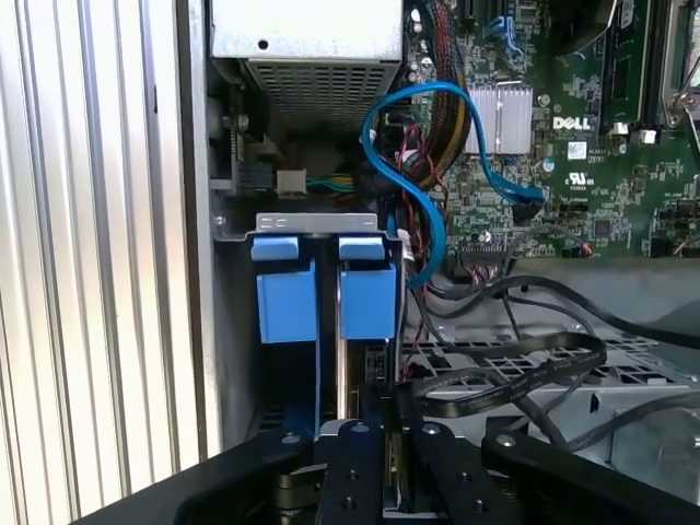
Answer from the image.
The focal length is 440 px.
- the grey drive cage at pixel (317, 223) range from camera: 15.7cm.
- closer to camera (the motherboard at pixel (591, 164) vs the surface at (241, 499)): The surface at (241, 499).
- distance from camera to the surface at (27, 490): 32.4cm.
- camera-to-surface at (651, 383) distance: 24.0cm.
- lens-to-surface at (412, 296) distance: 29.3cm.
- the surface at (683, 439) vs the surface at (517, 193) nearer camera: The surface at (683, 439).
- straight-line distance the surface at (651, 383) to the grey drive cage at pixel (317, 223): 21.4cm.
- estimated depth of the surface at (346, 226): 15.8cm.
